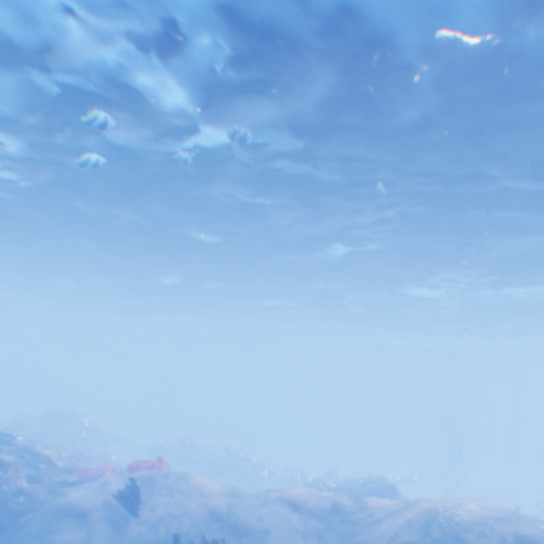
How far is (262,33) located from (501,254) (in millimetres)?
17413

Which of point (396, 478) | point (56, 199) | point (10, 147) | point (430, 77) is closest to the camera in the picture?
point (430, 77)

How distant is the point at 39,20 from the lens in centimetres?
1405

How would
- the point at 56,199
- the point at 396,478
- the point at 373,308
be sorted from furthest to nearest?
1. the point at 396,478
2. the point at 373,308
3. the point at 56,199

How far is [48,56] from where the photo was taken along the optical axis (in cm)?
1533

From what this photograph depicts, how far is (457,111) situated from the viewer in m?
15.7

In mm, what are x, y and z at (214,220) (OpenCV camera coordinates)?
(-2234, -1794, 26047)

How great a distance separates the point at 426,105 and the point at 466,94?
40.0 inches

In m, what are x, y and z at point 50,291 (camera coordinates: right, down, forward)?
(-16.01, 1.89, 46.36)

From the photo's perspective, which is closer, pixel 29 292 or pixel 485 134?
pixel 485 134

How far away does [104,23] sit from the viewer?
45.7ft

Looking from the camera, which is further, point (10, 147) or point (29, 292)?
point (29, 292)

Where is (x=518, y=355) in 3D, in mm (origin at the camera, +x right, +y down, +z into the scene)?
(26093, 9085, 62605)

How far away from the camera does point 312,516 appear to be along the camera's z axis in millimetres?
14748

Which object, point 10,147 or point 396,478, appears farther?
point 396,478

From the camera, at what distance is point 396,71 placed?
1440cm

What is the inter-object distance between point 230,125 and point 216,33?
3976mm

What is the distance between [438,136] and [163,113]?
7.24 metres

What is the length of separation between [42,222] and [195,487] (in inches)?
656

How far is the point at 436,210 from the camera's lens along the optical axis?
73.9 feet

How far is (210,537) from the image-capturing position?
45.0ft

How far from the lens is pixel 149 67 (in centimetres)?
1534

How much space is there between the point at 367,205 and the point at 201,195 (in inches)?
235
